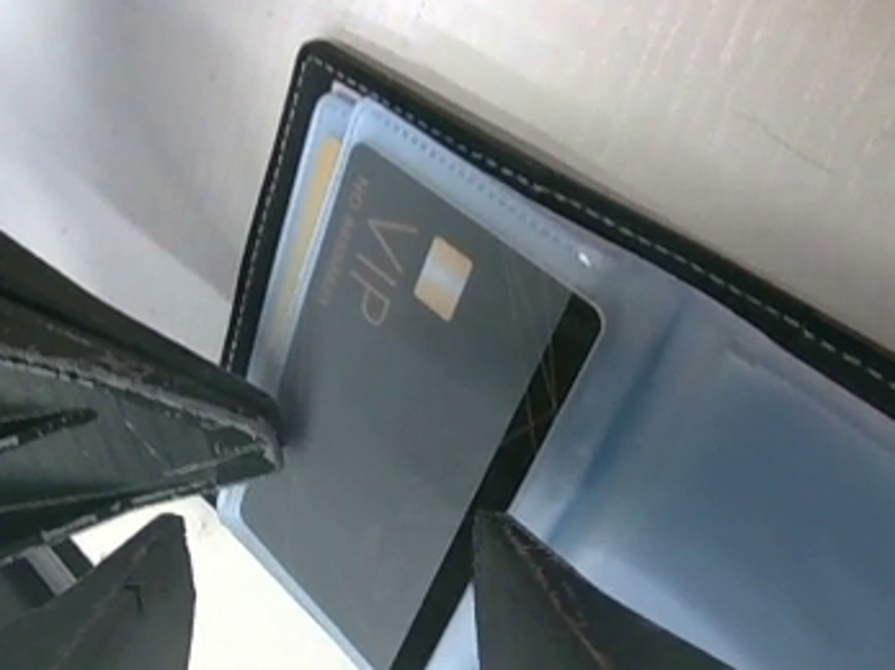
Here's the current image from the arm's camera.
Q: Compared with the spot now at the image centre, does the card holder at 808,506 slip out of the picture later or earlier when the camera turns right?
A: Later.
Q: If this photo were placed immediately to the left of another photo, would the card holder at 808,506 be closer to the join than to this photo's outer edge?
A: Yes.
